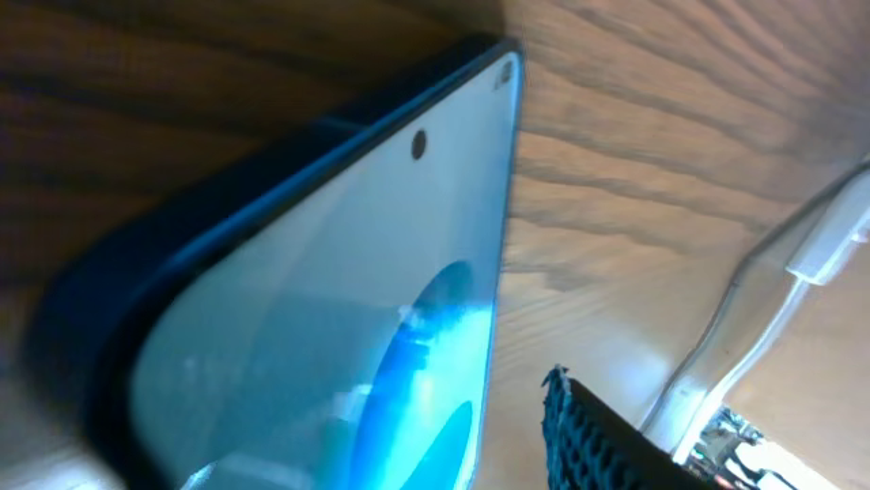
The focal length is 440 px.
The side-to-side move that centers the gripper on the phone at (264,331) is 2 centimeters left.
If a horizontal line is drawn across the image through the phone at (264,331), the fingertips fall below it.
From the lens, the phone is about 6 centimeters away.
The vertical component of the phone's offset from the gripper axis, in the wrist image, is 4 centimeters up.
